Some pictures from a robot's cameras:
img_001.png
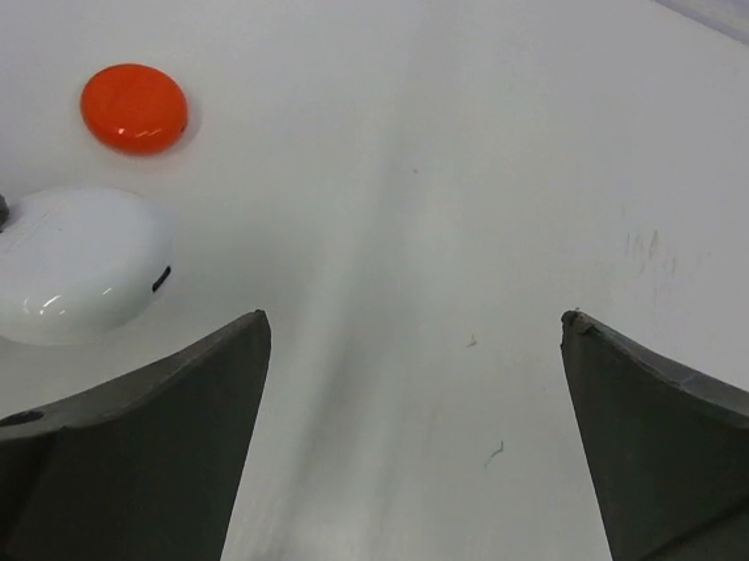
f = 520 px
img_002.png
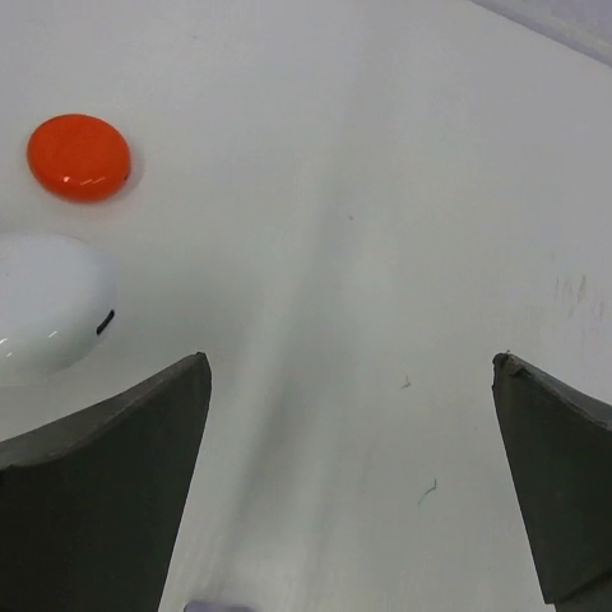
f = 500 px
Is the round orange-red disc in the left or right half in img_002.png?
left
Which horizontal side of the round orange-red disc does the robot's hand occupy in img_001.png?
right
